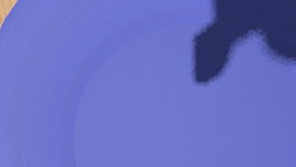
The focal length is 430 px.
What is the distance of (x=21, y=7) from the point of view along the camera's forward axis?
0.788 feet

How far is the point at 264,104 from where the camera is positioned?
224 millimetres

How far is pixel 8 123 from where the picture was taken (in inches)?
10.31

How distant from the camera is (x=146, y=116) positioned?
0.807 ft

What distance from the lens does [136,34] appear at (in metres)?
0.24

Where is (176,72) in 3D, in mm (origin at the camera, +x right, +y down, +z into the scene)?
(16, -6, 236)

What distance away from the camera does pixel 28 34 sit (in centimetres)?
24.5

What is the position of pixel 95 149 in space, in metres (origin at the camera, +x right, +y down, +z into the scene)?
(-0.031, 0.039, 0.260)

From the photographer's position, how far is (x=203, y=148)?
9.42 inches

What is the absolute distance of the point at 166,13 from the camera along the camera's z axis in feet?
0.75

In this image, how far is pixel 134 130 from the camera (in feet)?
0.82
